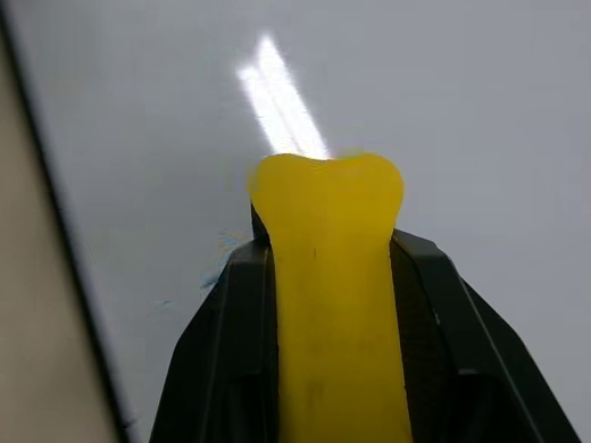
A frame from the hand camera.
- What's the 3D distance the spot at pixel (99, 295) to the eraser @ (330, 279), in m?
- ~0.064m
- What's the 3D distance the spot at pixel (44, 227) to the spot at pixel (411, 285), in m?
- ~0.098m
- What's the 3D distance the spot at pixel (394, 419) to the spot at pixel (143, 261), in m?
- ~0.072m
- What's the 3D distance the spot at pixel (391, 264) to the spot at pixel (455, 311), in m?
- ~0.021m
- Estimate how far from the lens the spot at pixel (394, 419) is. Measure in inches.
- ~2.9in
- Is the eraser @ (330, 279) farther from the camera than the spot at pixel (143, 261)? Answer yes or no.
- no
